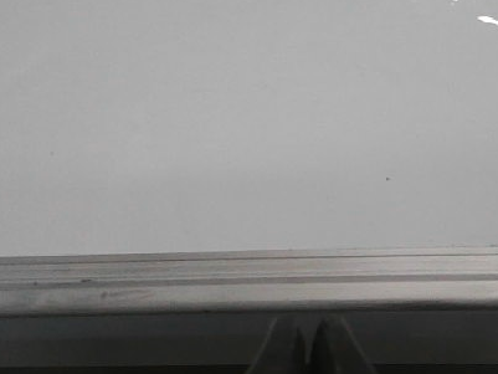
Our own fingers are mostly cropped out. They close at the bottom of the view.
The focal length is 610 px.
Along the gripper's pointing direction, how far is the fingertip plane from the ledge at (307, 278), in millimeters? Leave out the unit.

87

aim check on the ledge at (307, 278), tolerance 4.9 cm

yes

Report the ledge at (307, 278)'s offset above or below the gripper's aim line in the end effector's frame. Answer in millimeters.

31 down

